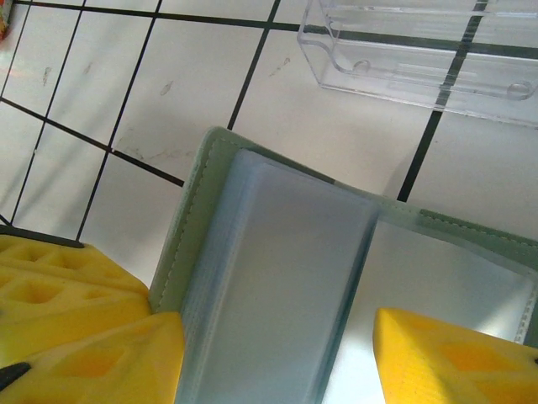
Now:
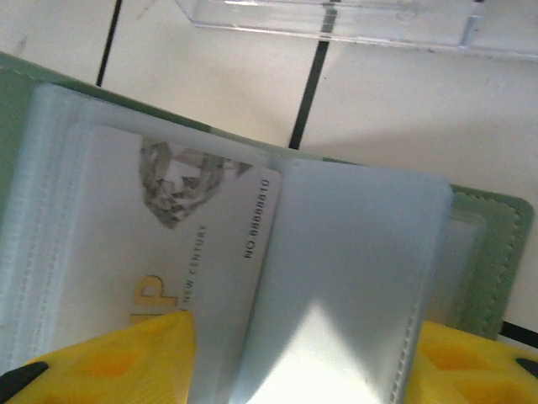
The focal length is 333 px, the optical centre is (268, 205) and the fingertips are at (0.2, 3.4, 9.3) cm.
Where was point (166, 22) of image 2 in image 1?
[296, 81]
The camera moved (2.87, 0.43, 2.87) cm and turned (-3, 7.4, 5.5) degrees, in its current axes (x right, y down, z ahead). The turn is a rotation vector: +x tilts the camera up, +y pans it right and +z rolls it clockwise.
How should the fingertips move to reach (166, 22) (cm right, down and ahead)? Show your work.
In image 1: (296, 81)
Lens distortion: small
With the camera's turn undone = (296, 81) rotated by (3, -7.4, -5.5) degrees = (240, 61)
Disparity in x = 240 - 166 = 74 px
Pixels from centre = 240 - 268 = -28 px
Depth = (focal length · move right - pixels from centre · move ahead) / disparity = (333 · 2.87 - (-28) · 2.87) / 74 = (955.71 - (-80.36)) / 74 = 1036.07 / 74 = 14.0 cm
Right of the camera = (x - centre x) · depth / focal length = (166 - 268) · 14.0 / 333 = -4.3 cm
Down from the camera = (y - centre y) · depth / focal length = (22 - 205) · 14.0 / 333 = -7.7 cm
Offset = (right, down, depth) - fingertips = (-4.3, -7.7, 14.0) - (0.2, 3.4, 9.3) = (-4.5, -11.1, 4.7) cm
Between the fingers? no
